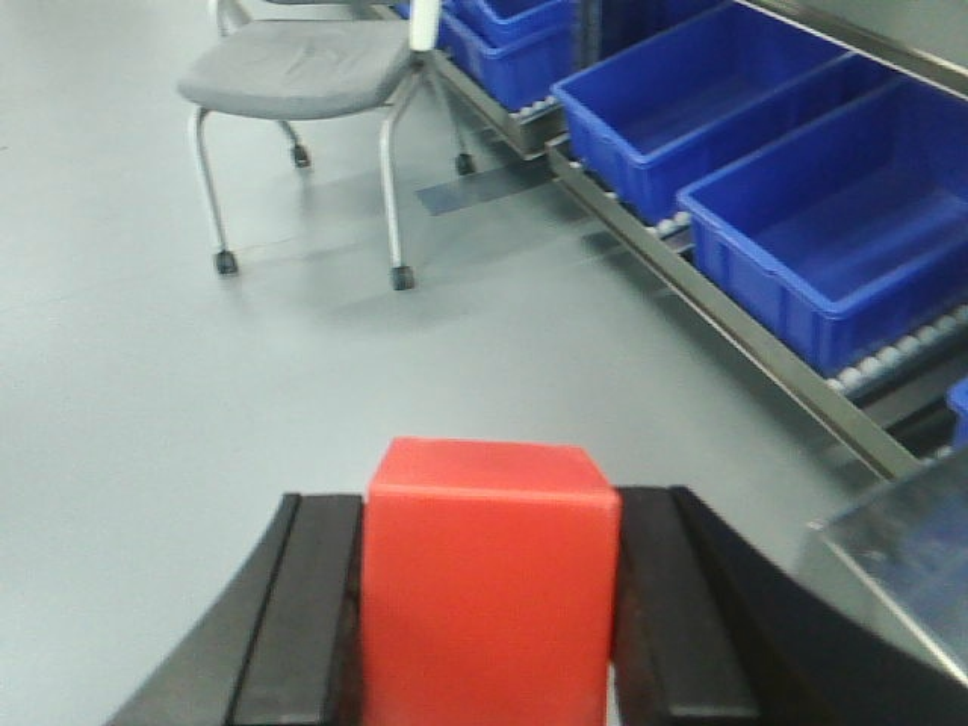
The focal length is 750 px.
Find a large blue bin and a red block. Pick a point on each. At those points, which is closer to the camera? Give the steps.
Large blue bin: pixel (832, 230), depth: about 122.1 cm
Red block: pixel (492, 537), depth: about 10.1 cm
Comparison: 10.1 < 122.1
Answer: red block
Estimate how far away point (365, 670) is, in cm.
10.4
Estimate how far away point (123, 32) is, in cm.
289.4
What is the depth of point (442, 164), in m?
1.979
